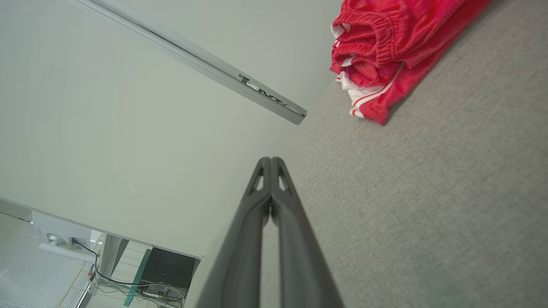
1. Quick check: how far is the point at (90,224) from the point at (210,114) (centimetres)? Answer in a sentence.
The point at (90,224) and the point at (210,114) are 93.4cm apart.
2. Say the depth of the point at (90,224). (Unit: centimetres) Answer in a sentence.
The depth of the point at (90,224) is 105.3cm.
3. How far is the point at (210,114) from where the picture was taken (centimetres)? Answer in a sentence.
As far as I can tell, the point at (210,114) is 73.4cm from the camera.
